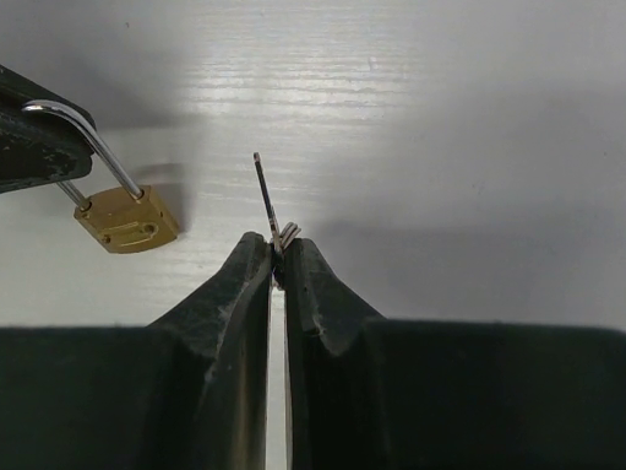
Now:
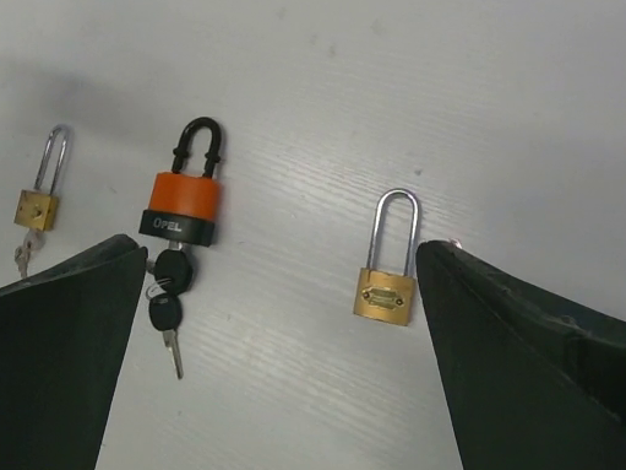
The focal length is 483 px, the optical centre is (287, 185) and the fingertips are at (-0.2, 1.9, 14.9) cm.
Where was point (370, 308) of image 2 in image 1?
[119, 248]
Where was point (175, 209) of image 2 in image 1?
out of view
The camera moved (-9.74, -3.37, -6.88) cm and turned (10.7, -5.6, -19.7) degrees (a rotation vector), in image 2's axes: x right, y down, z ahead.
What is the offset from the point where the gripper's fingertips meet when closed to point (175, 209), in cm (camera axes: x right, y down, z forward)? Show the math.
Match in image 1: out of view, so can't triangulate
Depth by eye ≈ 30.0 cm
Right of the camera = (x − centre x) × depth / focal length = (175 − 287) × 30.0 / 483 = -7.0 cm
Down from the camera = (y − centre y) × depth / focal length = (209 − 185) × 30.0 / 483 = 1.5 cm
From the fingertips = (right, down, depth) − fingertips = (-7.0, 1.5, 30.0) − (-0.2, 1.9, 14.9) = (-6.8, -0.4, 15.1) cm
Would closing now pinch that exact spot? no
